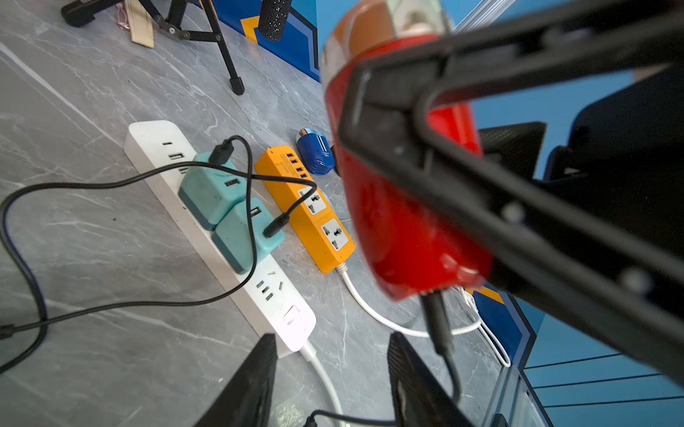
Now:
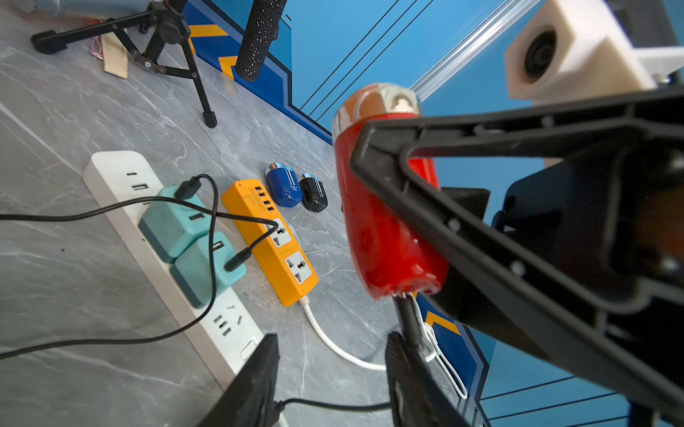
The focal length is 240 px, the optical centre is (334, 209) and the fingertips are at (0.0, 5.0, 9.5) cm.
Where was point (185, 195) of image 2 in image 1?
[219, 160]
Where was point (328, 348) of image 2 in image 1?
[368, 314]
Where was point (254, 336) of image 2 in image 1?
[295, 302]
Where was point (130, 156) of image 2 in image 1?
[164, 126]
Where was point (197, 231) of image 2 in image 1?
[234, 197]
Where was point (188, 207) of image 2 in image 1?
[223, 171]
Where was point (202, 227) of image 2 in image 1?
[239, 192]
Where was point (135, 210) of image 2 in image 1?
[174, 179]
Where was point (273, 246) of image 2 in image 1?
[309, 213]
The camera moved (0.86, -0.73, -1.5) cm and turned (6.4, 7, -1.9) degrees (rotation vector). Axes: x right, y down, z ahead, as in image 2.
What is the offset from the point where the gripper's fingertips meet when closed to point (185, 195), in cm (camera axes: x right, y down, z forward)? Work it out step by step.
In image 1: (219, 160)
Lens distortion: small, but non-square pixels can throw off triangulation
Depth ~ 17.5 cm
Right of the camera = (x - centre x) * depth / focal length = (185 - 334) * 17.5 / 240 = -10.9 cm
Down from the camera = (y - centre y) * depth / focal length = (195 - 209) * 17.5 / 240 = -1.0 cm
From the fingertips = (right, down, depth) - fingertips = (-10.9, -1.0, 17.5) - (0.0, 5.0, 9.5) = (-10.9, -6.0, 8.0) cm
Between the fingers? no
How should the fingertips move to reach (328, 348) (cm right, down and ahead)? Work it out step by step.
In image 1: (368, 314)
Lens distortion: small
Corrected for the turn = (368, 314) rotated by (-6.4, -7, 1.9) degrees = (335, 347)
Shift in x = 335 - 328 = 7 px, too small to triangulate
Depth ~ 31.5 cm
Right of the camera ~ -0.7 cm
Down from the camera ~ 17.2 cm
From the fingertips = (right, down, depth) - fingertips = (-0.7, 17.2, 31.5) - (0.0, 5.0, 9.5) = (-0.7, 12.2, 22.0) cm
Between the fingers? no
